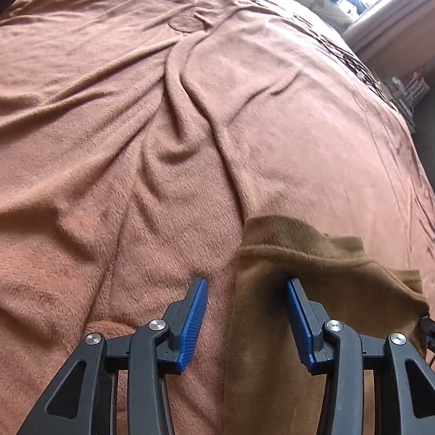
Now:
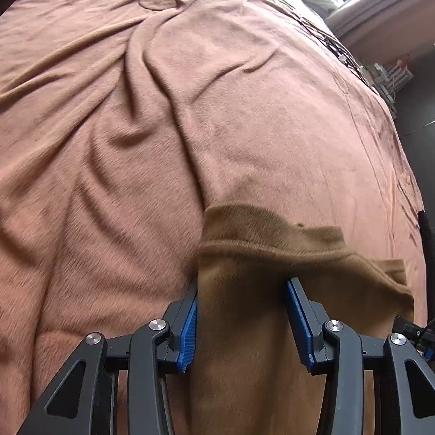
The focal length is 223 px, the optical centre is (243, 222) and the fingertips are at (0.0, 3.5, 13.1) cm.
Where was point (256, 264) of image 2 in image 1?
[289, 266]
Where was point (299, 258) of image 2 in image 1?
[327, 263]
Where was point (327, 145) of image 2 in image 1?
[348, 163]
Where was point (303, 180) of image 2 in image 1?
[327, 196]
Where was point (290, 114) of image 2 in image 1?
[314, 135]
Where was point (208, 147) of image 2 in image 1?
[245, 166]
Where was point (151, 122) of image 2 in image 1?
[195, 142]
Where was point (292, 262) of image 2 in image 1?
[321, 265]
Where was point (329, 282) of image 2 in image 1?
[352, 287]
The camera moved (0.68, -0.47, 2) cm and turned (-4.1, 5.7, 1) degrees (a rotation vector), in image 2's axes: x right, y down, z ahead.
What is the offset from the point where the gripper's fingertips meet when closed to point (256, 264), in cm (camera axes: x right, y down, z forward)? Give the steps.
In image 1: (289, 266)
Lens distortion: small
Without the rotation = (289, 266) rotated by (4.1, -5.7, -1) degrees = (266, 248)
Shift in y = 248 - 264 = -16 px
Pixels from centre = 248 - 222 = 26 px
Depth = (focal length * move down - pixels from centre * move ahead) / shift = (223 * (-0.47) - 26 * 2) / (-16) = (-104.81 - 52) / (-16) = -156.81 / (-16) = 9.8 cm
Right of the camera = (x - centre x) * depth / focal length = (256 - 243) * 9.8 / 223 = 0.6 cm
Down from the camera = (y - centre y) * depth / focal length = (264 - 222) * 9.8 / 223 = 1.8 cm
Offset = (right, down, depth) - fingertips = (0.6, 1.8, 9.8) - (0.0, 3.5, 13.1) = (0.6, -1.7, -3.3) cm
Between the fingers? no
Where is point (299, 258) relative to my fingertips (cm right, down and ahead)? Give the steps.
In image 1: (327, 263)
Lens distortion: small
Without the rotation = (327, 263) rotated by (4.1, -5.7, -1) degrees = (302, 244)
Shift in y = 244 - 258 = -14 px
Pixels from centre = 244 - 222 = 22 px
Depth = (focal length * move down - pixels from centre * move ahead) / shift = (223 * (-0.47) - 22 * 2) / (-14) = (-104.81 - 44) / (-14) = -148.81 / (-14) = 10.6 cm
Right of the camera = (x - centre x) * depth / focal length = (299 - 243) * 10.6 / 223 = 2.7 cm
Down from the camera = (y - centre y) * depth / focal length = (258 - 222) * 10.6 / 223 = 1.7 cm
Offset = (right, down, depth) - fingertips = (2.7, 1.7, 10.6) - (0.0, 3.5, 13.1) = (2.7, -1.8, -2.5) cm
Between the fingers? no
